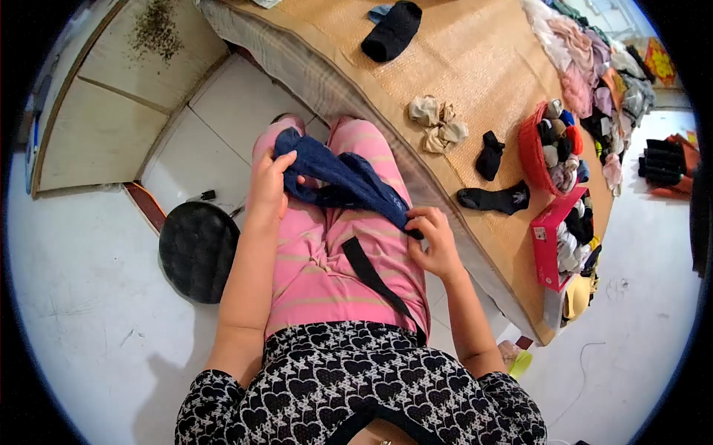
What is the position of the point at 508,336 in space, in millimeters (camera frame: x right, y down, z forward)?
(1058, 817, 1194)

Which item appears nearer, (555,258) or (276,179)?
(276,179)

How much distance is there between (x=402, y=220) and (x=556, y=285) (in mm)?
596

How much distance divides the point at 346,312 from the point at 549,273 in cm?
65.7

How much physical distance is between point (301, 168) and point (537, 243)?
69.1 cm

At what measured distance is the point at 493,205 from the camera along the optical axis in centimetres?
51.2

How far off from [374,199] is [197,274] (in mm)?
561

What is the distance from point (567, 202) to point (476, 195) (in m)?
0.372

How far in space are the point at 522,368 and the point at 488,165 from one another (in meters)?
1.446

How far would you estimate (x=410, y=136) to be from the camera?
45.3 centimetres

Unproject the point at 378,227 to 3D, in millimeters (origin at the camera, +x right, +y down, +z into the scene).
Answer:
(36, 13, 394)

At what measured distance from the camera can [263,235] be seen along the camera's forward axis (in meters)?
0.313

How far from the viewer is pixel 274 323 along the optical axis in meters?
0.322

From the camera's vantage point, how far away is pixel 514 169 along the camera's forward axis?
1.682 ft

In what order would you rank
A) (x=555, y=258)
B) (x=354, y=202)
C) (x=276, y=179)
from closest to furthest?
(x=276, y=179)
(x=354, y=202)
(x=555, y=258)

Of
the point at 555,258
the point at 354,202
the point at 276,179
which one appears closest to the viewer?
the point at 276,179

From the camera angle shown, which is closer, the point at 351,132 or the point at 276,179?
the point at 276,179

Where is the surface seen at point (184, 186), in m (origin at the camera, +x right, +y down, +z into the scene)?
(-0.750, -0.146, 0.778)

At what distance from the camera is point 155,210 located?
2.291 ft

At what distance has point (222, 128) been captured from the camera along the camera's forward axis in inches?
32.07

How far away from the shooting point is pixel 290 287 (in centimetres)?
36.6

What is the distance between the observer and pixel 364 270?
39.5 cm
